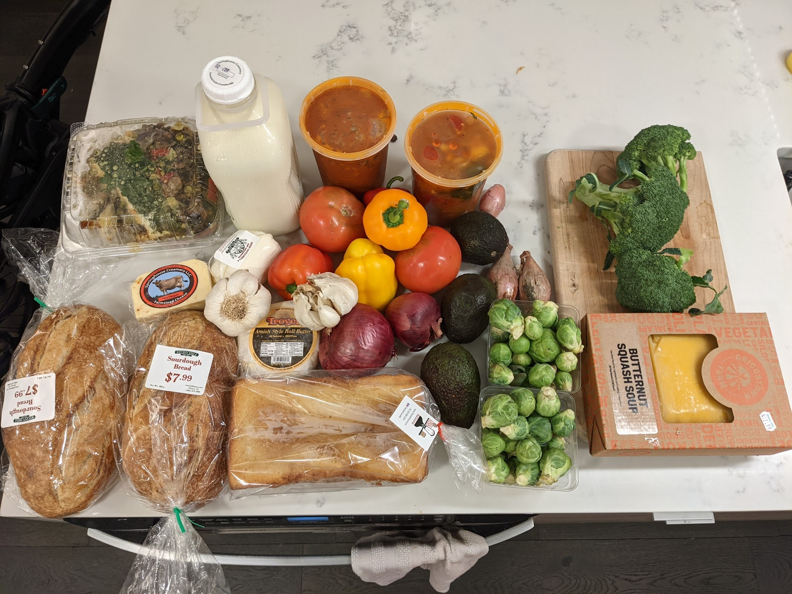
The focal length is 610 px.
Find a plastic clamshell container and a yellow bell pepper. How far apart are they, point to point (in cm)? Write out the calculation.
Plastic clamshell container: at (135, 225), depth ≈ 79.1 cm
Yellow bell pepper: at (370, 272), depth ≈ 74.0 cm
Gap across the image ≈ 31.4 cm
Depth gap = 79.1 - 74.0 = 5.1 cm
Straight-line distance = √(gap across the image² + depth gap²) = √(31.4² + 5.1²) = 31.8 cm
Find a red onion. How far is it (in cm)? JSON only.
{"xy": [357, 341], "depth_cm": 70.1}
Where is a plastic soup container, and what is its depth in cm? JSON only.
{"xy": [451, 158], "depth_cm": 74.0}
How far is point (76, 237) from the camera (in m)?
0.81
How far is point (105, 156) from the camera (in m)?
0.80
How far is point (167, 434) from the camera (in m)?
0.65
